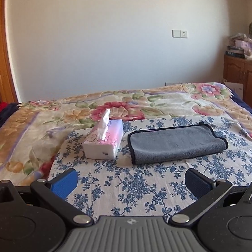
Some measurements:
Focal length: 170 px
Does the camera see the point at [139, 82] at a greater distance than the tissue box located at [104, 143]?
Yes.
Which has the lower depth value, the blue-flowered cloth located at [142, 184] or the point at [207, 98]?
The blue-flowered cloth located at [142, 184].
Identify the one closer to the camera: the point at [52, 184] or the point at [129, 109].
The point at [52, 184].
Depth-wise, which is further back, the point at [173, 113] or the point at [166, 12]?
The point at [166, 12].
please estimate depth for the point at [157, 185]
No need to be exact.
About 14 in.
